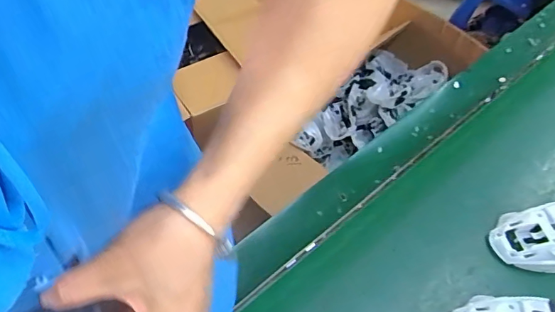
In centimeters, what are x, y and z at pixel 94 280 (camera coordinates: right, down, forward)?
(-10.0, 6.8, 22.6)

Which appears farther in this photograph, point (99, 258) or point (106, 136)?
point (99, 258)

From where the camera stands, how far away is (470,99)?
0.639 m

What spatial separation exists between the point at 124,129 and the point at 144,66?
0.093ft

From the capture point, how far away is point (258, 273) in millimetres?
473

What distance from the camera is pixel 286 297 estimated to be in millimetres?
459

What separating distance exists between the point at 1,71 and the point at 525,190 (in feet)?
1.871

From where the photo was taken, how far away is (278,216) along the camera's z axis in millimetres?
506

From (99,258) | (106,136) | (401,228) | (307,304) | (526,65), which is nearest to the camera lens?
(106,136)

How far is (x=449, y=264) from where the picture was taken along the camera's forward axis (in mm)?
495

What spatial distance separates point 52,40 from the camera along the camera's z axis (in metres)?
0.119

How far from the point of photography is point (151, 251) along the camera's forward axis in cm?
23.3

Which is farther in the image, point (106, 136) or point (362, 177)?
point (362, 177)

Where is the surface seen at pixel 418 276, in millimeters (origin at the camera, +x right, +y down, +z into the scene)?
(138, 123, 485)

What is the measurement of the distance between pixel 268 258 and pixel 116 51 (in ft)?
1.238

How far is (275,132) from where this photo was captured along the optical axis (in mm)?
256

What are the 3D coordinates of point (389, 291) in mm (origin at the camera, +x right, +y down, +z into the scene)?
(107, 137, 472)

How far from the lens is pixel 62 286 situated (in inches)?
8.67

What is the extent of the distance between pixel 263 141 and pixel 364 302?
0.895 ft

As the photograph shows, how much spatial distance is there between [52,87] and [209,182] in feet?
0.426

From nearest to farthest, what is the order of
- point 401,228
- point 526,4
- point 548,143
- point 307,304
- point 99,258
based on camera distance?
point 99,258, point 307,304, point 401,228, point 548,143, point 526,4

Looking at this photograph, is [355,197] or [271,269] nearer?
[271,269]

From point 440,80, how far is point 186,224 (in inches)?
36.33
